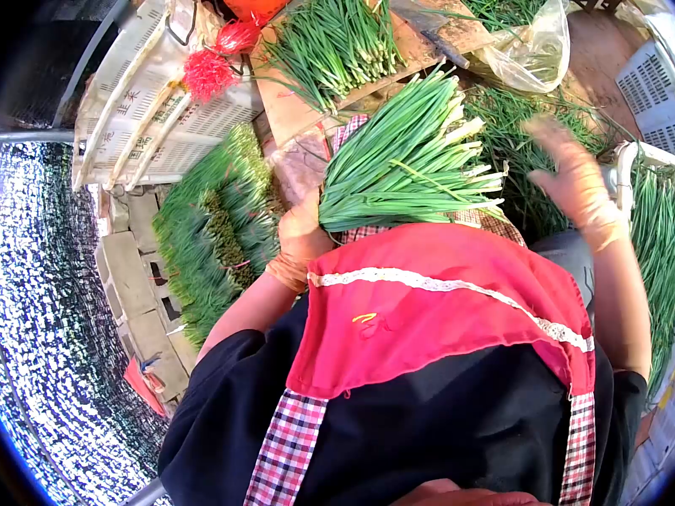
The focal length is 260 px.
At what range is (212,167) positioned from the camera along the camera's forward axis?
903mm

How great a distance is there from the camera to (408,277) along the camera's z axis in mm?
175

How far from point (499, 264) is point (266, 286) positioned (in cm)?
26.3

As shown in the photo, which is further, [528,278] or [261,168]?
[261,168]

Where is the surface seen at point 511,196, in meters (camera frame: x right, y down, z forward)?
(0.439, -0.142, 0.537)

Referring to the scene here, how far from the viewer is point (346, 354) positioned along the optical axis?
0.146 m

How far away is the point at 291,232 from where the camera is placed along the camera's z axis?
0.328m

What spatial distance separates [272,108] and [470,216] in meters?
0.530

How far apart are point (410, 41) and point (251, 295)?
570 mm

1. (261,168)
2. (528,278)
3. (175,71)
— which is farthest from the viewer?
(261,168)

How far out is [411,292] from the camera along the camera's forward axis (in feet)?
0.554

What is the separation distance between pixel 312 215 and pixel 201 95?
0.506 meters

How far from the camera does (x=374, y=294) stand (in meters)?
0.172

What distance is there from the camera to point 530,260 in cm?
18.2

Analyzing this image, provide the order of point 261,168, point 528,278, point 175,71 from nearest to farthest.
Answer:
point 528,278 → point 175,71 → point 261,168

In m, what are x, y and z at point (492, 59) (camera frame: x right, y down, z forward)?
(0.314, -0.403, 0.353)

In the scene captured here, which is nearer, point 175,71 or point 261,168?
point 175,71

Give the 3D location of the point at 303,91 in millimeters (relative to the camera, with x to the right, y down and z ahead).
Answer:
(-84, -364, 504)

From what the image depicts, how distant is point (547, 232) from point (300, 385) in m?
0.693

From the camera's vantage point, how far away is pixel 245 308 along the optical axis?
309 millimetres

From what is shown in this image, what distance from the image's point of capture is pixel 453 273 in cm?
17.5

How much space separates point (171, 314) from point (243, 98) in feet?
3.775
